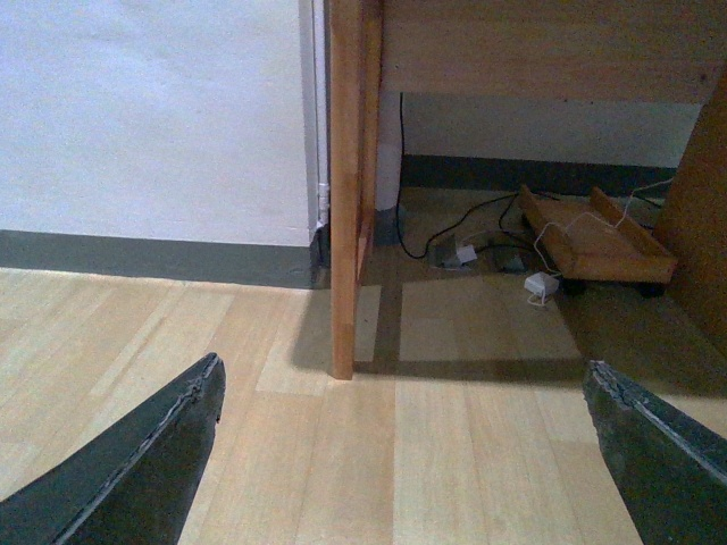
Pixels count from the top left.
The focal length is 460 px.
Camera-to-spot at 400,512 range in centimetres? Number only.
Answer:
60.4
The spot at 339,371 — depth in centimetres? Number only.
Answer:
78.0
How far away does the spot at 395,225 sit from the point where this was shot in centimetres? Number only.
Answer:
124.2
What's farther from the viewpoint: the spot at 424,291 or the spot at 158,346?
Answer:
spot at 424,291
